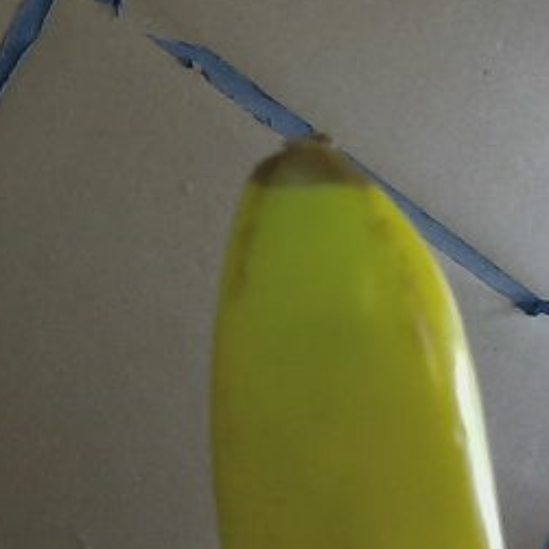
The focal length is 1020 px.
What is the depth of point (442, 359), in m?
0.142
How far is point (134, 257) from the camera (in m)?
0.344
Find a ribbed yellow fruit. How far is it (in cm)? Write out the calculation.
Location: (353, 458)
Opposite edges: (213, 435), (480, 404)
Apparent size = sqrt((480 - 213)**2 + (435 - 404)**2) = 269 px
True size ~ 3.9 cm
Depth = focal length * true size / apparent size = 1020 * 3.9 / 269 = 14.8 cm
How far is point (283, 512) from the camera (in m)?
0.140
